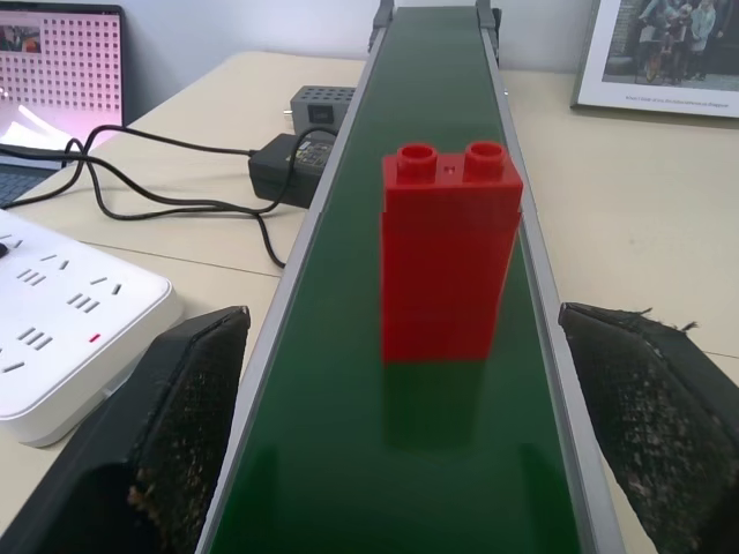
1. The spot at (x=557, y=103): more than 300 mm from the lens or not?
yes
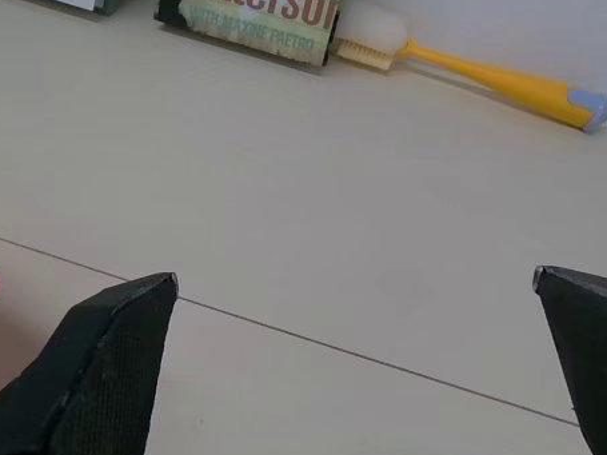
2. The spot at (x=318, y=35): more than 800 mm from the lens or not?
no
